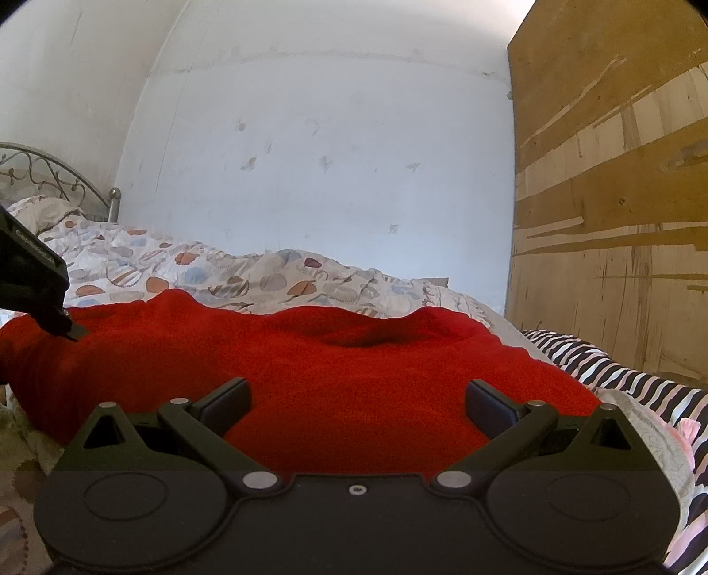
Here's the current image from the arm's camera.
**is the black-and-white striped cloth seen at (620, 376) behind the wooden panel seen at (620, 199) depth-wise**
no

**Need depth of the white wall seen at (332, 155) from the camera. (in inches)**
approximately 60.6 in

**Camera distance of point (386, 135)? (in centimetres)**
approximately 151.9 cm

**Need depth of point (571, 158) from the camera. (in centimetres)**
approximately 93.2 cm

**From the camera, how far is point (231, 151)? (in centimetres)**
approximately 155.7 cm

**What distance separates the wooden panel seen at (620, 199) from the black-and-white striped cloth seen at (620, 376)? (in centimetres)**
approximately 60.6 cm

